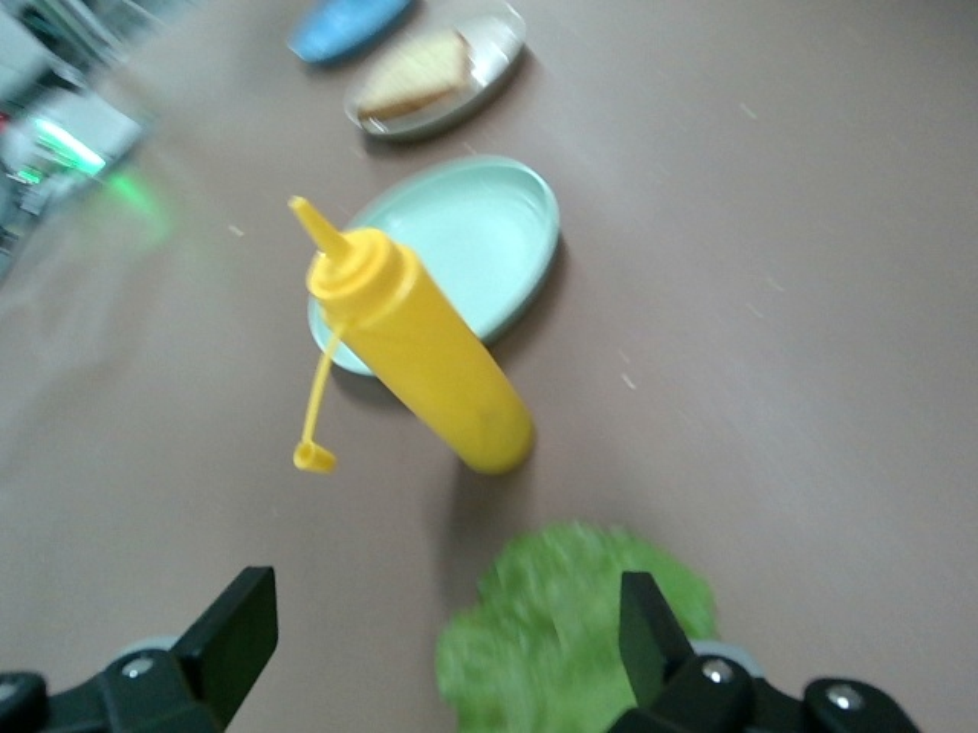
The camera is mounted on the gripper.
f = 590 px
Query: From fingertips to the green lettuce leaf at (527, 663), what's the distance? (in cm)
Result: Around 11.3 cm.
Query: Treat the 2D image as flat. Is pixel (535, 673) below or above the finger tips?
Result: Below.
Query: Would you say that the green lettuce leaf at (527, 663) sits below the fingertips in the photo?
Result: Yes.
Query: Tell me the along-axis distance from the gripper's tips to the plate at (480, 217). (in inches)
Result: Around 12.3 in.
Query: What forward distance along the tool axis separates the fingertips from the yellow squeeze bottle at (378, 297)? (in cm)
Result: Around 7.7 cm.
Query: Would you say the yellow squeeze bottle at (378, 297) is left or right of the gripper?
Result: Left.
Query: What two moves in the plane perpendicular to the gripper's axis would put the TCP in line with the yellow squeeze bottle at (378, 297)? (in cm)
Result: 3.3 cm to the left, then 8.0 cm up.
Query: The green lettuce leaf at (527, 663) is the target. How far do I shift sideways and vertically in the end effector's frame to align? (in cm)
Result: 2.7 cm to the right, then 7.6 cm down.
